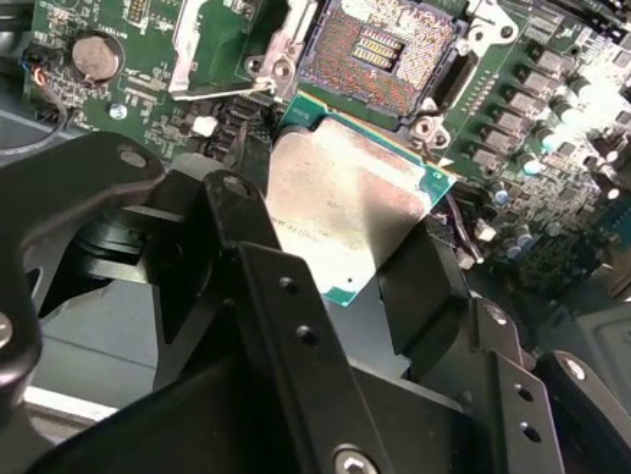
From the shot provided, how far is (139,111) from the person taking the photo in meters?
0.266

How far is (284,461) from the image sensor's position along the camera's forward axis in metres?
0.066

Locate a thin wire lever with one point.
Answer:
[226,95]

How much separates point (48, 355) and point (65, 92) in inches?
5.63

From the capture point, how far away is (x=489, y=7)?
235 millimetres

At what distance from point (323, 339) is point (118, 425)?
0.030m

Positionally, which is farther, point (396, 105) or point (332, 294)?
point (396, 105)

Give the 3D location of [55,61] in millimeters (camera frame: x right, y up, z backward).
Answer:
(-117, 79, -251)

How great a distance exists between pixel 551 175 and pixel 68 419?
0.788 ft

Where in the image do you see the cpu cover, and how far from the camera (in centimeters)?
(232, 13), 23.9 centimeters

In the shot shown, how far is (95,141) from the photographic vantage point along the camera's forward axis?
0.105 meters

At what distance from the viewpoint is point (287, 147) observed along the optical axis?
0.450 ft

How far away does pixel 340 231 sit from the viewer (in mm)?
149

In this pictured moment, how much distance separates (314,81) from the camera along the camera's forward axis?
0.830 ft

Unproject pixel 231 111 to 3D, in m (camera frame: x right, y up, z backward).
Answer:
(-0.038, 0.057, -0.258)

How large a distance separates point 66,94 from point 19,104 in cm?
2.6

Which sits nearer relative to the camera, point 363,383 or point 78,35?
point 363,383

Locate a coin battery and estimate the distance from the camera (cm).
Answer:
(94, 58), 24.4 cm

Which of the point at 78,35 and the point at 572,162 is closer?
the point at 78,35

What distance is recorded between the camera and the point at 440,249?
139 millimetres
